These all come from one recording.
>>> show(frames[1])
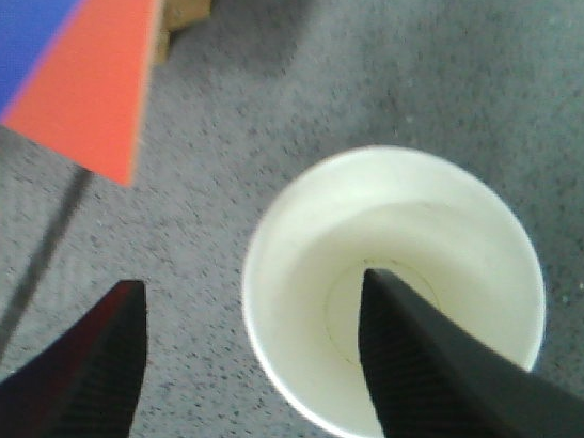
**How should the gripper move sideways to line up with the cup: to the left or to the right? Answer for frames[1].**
Right.

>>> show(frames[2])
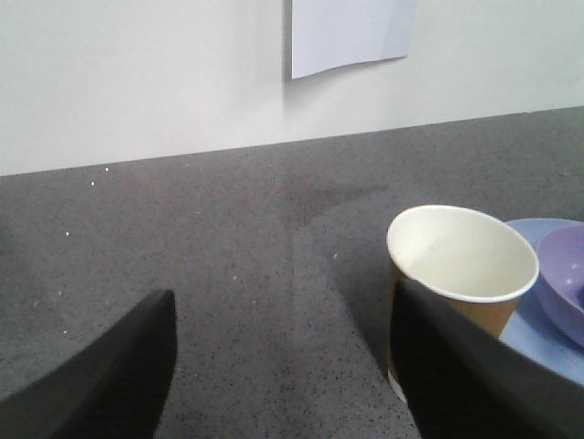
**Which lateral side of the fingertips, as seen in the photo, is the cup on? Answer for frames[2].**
Right.

